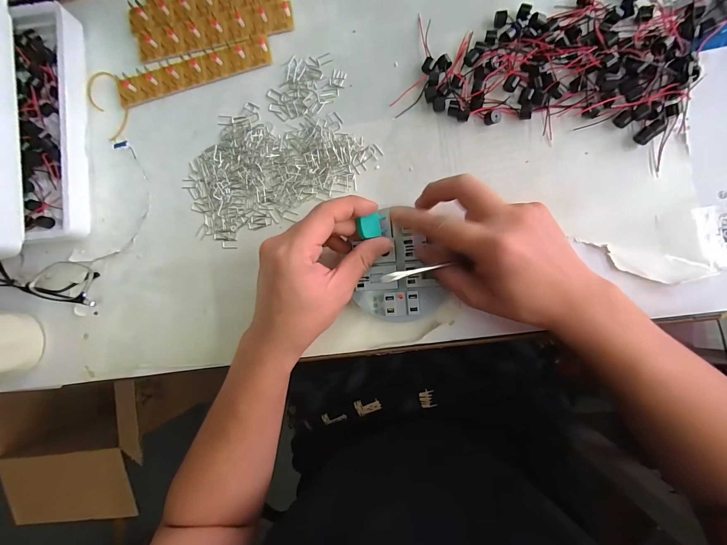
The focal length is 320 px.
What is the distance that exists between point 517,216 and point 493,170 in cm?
9.2

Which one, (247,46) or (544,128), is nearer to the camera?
(544,128)

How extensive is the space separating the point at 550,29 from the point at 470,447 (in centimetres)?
40.0

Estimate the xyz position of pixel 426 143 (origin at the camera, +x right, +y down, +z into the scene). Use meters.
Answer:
(0.060, -0.122, 0.306)

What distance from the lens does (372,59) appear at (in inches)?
12.39

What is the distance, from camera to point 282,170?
31.7cm

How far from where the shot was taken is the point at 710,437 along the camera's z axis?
229mm

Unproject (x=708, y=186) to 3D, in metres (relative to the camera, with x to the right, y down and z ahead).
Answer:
(0.294, -0.073, 0.275)

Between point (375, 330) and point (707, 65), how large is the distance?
14.52 inches

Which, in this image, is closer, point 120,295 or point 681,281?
point 681,281

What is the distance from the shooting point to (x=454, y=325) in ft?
0.961

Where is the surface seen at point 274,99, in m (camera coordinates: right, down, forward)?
(-0.090, -0.174, 0.324)

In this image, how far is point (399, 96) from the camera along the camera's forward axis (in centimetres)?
31.0

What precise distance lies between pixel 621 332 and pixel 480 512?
171mm

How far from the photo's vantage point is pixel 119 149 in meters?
0.341

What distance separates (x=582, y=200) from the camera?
11.38 inches

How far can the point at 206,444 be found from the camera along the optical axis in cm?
28.8

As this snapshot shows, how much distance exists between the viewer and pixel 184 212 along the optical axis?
0.330 m

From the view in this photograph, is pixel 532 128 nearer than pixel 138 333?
Yes

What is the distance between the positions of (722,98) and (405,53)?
0.274m

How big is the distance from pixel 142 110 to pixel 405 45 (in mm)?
277
